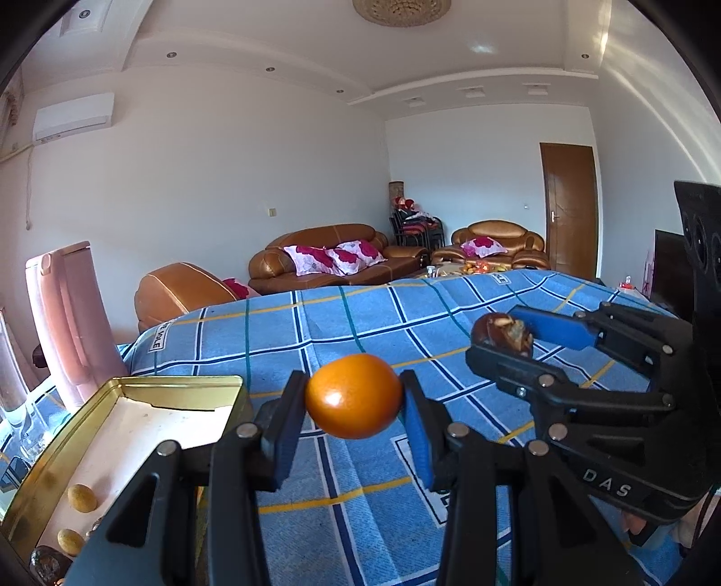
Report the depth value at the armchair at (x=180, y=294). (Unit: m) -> 1.08 metres or so.
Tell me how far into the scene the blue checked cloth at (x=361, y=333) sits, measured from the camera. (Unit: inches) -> 15 inches from the camera.
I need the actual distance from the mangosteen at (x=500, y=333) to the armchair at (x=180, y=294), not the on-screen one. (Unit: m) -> It comes to 1.29 metres.
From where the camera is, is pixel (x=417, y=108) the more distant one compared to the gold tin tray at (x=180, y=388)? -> Yes.
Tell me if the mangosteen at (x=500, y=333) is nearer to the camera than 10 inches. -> Yes.
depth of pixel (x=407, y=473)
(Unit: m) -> About 0.18 metres.
